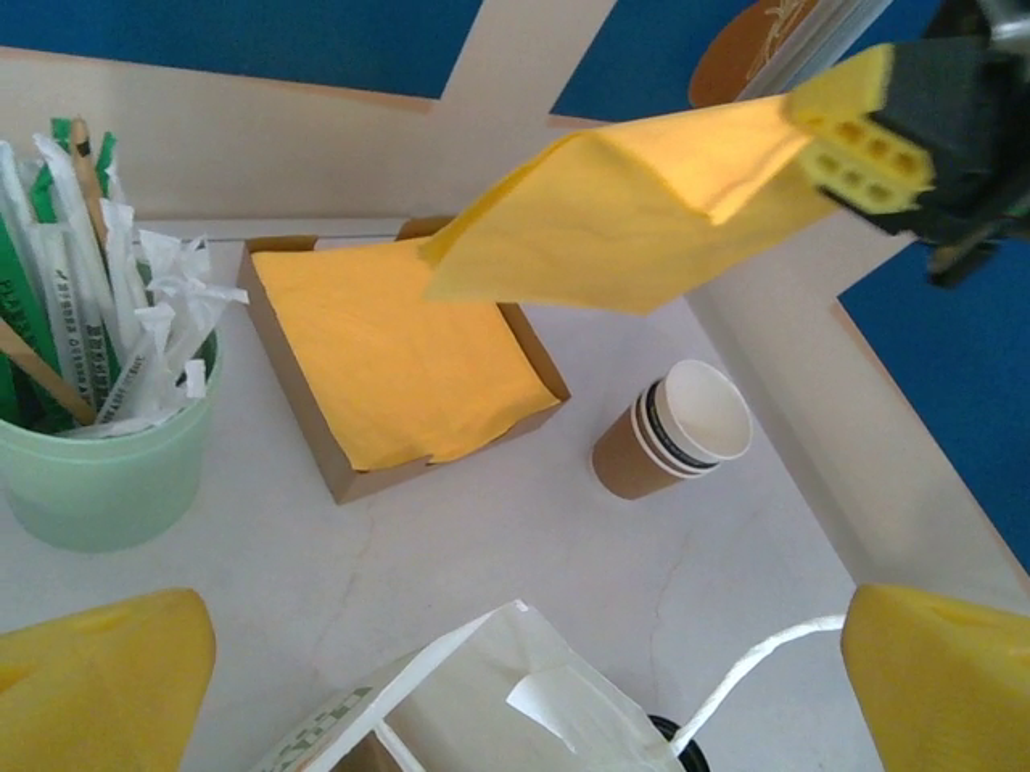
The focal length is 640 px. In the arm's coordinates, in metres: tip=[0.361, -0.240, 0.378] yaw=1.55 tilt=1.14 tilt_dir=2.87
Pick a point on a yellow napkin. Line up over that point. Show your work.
Yellow napkin: pixel (628, 209)
Spot straight below the gripper: below the picture
Gap right in the picture ≈ 0.074 m
Gap up in the picture ≈ 0.186 m
Picture right, in the arm's axes = (cos(yaw), sin(yaw)) = (cos(1.55), sin(1.55)) = (0.021, 1.000)
Picture up, in the arm's axes = (-sin(yaw), cos(yaw)) = (-1.000, 0.021)
Move = gap right × picture right + gap up × picture up = 0.074 × (0.021, 1.000) + 0.186 × (-1.000, 0.021) = (-0.184, 0.078) m
Goal = tip + move = (0.361, -0.240) + (-0.184, 0.078) = (0.177, -0.162) m
Distance to move = √((-0.184)² + 0.078²) = 0.200 m
Lined up already (within 0.02 m)? 0.200 ≥ 0.02, so no
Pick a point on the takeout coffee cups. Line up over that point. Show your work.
Takeout coffee cups: pixel (676, 427)
Spot straight below the gripper: below the picture
Gap right in the picture ≈ 0.245 m
Gap up in the picture ≈ 0.228 m
Picture right, in the arm's axes = (cos(yaw), sin(yaw)) = (cos(1.55), sin(1.55)) = (0.021, 1.000)
Picture up, in the arm's axes = (-sin(yaw), cos(yaw)) = (-1.000, 0.021)
Move = gap right × picture right + gap up × picture up = 0.245 × (0.021, 1.000) + 0.228 × (-1.000, 0.021) = (-0.223, 0.250) m
Goal = tip + move = (0.361, -0.240) + (-0.223, 0.250) = (0.138, 0.010) m
Distance to move = √((-0.223)² + 0.250²) = 0.335 m
Lined up already (within 0.02 m)? 0.335 ≥ 0.02, so no
